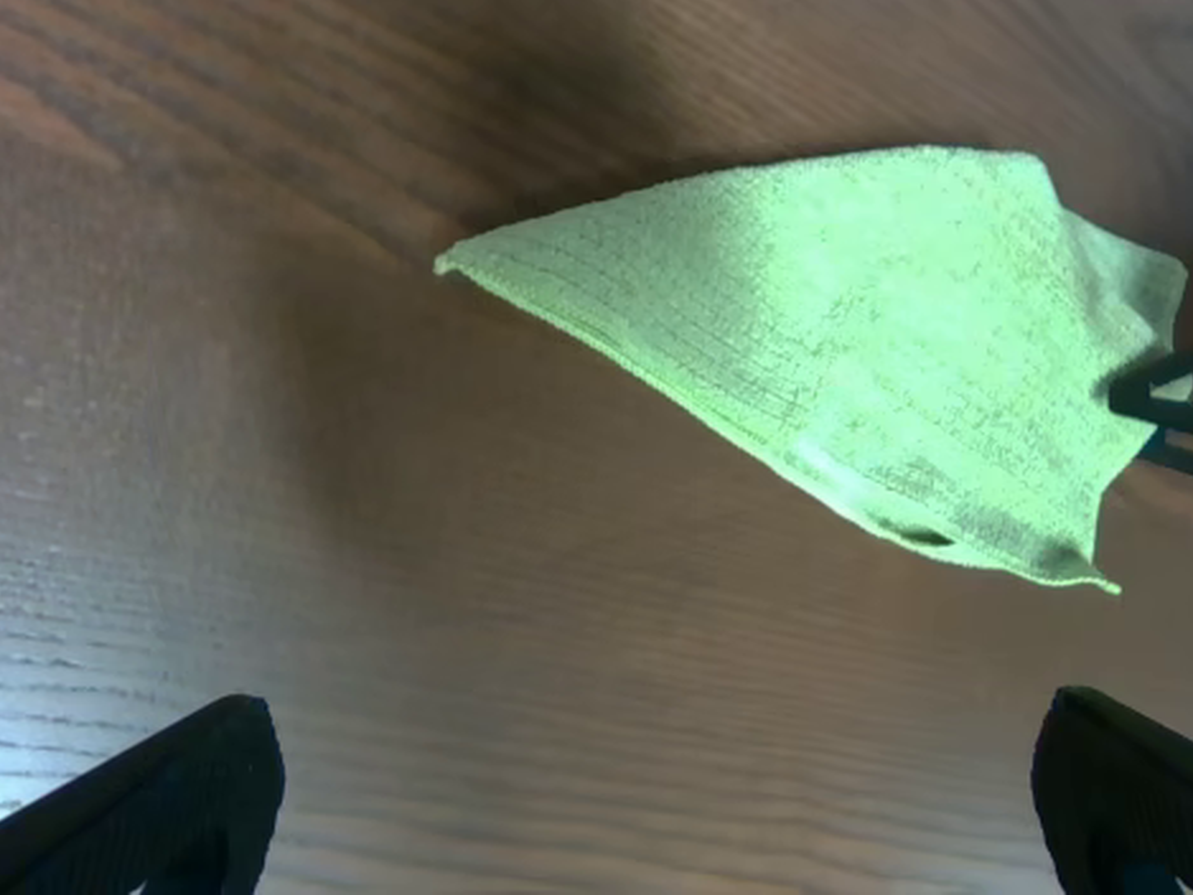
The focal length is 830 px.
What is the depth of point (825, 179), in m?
0.300
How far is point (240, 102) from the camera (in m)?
0.229
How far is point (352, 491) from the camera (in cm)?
24.0
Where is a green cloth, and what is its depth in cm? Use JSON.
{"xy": [871, 306], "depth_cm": 32.1}
